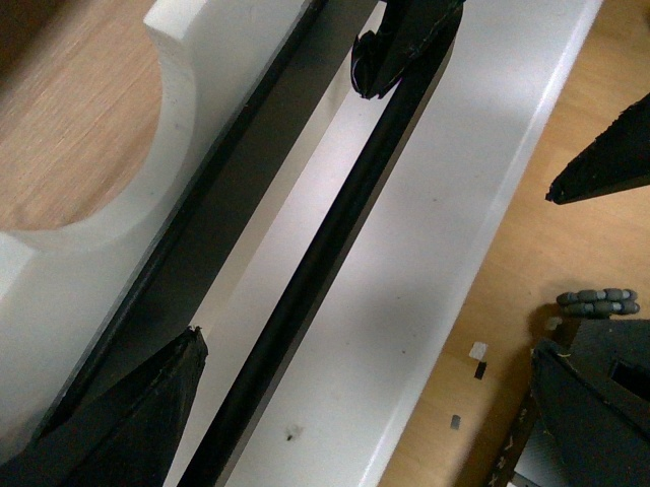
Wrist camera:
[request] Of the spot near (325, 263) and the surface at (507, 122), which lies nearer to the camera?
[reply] the spot near (325, 263)
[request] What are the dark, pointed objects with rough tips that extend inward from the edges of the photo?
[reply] The fingers of a gripper.
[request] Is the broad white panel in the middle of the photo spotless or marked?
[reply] The panel is marked with a few small dark specks.
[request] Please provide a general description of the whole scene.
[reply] The photo shows a close, tilted view of white panels separated by dark strips running diagonally across the frame, with a curved cutout in the thick white piece at the left. A light brown, wood-like surface lies to the right, with a dark object and some grey segmented pieces near the lower right corner. Dark gripper fingers reach in from the edges.
